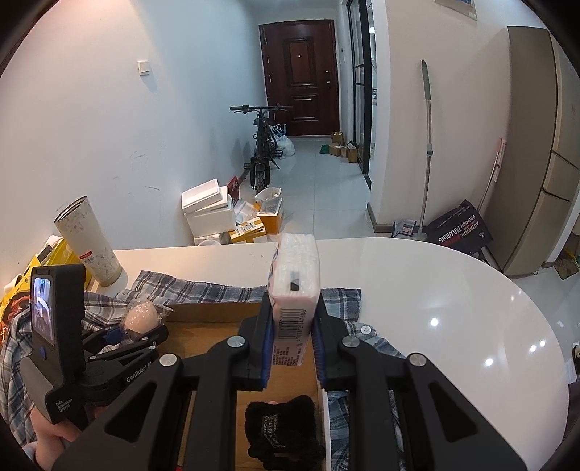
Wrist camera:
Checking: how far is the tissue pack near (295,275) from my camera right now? 3.7 in
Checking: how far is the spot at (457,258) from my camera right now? 12.3 in
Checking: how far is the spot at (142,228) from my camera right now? 36.7 in
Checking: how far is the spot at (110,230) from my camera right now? 28.4 in
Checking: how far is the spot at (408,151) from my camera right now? 42.7 in
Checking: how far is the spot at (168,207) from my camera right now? 44.8 in
